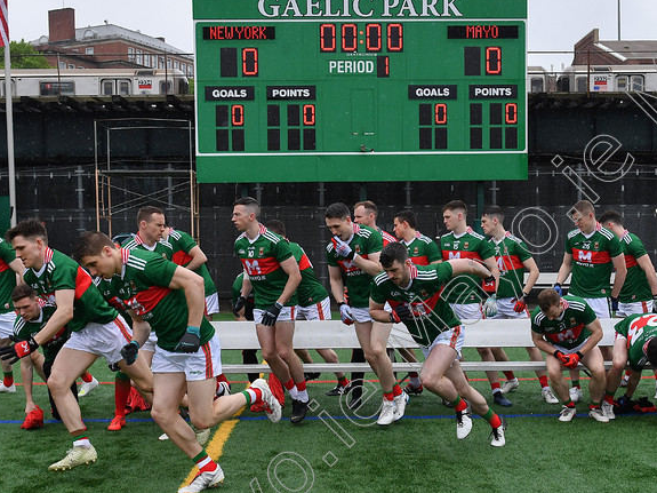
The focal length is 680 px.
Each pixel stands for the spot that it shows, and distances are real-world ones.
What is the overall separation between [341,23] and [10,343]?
10.3 m

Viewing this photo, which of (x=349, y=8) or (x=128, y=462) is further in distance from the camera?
(x=349, y=8)

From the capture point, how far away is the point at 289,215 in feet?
62.5

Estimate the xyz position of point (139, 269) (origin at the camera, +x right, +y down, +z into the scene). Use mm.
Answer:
(-1361, 167, 5078)

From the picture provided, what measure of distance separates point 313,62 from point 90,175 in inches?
349

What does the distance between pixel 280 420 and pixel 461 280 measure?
9.15 feet

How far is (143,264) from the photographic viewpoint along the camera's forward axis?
5.09 meters

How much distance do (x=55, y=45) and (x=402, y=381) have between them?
243ft

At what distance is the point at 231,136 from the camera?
1582cm

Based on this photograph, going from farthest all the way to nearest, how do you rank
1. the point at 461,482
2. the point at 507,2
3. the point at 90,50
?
the point at 90,50 → the point at 507,2 → the point at 461,482

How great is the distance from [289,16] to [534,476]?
12.6m

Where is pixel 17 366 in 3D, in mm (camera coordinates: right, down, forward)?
(-4667, 1812, 10675)

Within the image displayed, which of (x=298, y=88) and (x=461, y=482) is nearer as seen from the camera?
(x=461, y=482)

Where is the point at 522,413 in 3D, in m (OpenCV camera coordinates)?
(2.06, 1.77, 7.10)

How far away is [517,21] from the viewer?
1522 centimetres

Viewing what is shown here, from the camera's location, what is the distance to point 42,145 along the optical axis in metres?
21.3

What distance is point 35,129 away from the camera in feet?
69.7

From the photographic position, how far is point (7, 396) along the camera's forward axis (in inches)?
337

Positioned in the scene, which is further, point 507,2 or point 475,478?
point 507,2

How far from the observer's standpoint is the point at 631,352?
6540mm

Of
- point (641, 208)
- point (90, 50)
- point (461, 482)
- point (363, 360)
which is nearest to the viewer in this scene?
point (461, 482)

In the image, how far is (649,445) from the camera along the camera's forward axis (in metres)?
5.81

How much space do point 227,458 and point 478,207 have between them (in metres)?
12.8
